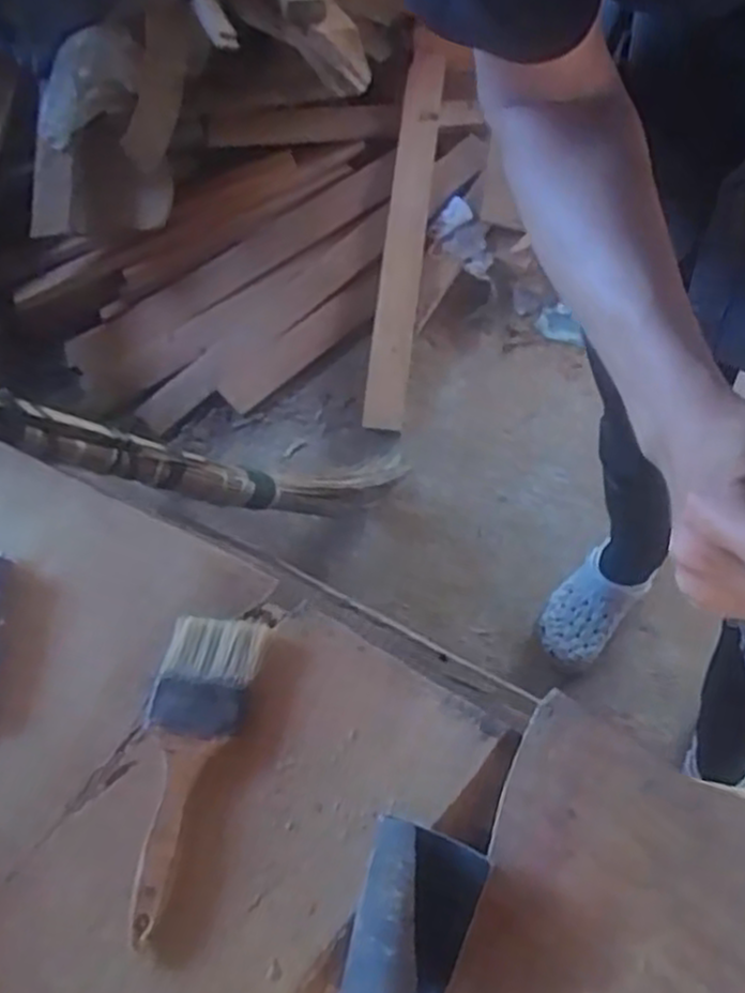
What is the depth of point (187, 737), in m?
0.486
